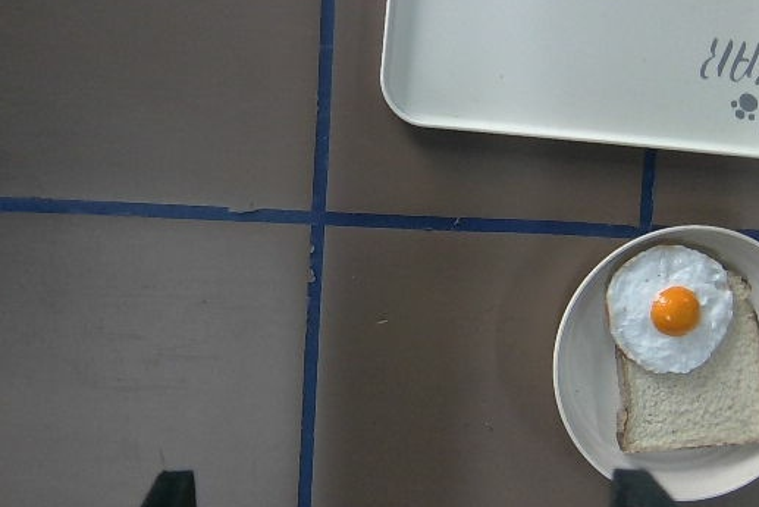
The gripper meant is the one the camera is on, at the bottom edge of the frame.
The bread lies ahead of the gripper tips, along the gripper axis, by 32.6 cm.
The plate seen at [695, 475] lies ahead of the gripper tips, along the gripper axis, by 32.7 cm.
To grasp the plate seen at [695, 475], the jaws have to slide right.
